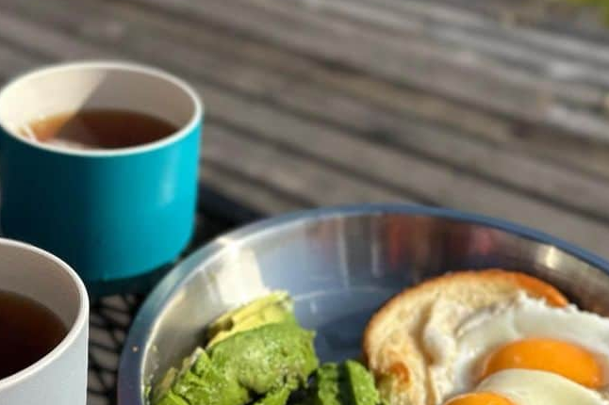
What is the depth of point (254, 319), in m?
0.393
